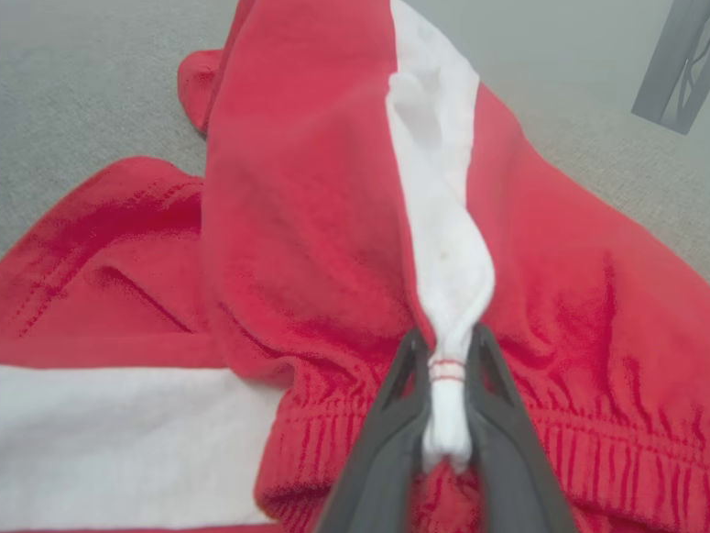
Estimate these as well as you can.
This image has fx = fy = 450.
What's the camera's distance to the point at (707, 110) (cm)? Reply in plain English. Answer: From where the picture was taken, the point at (707, 110) is about 46.5 centimeters away.
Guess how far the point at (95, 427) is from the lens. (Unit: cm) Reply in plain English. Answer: The distance from the camera to the point at (95, 427) is 11.6 centimeters.
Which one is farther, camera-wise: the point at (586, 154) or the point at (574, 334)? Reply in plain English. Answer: Out of the point at (586, 154) and the point at (574, 334), the one further from the camera is the point at (586, 154).
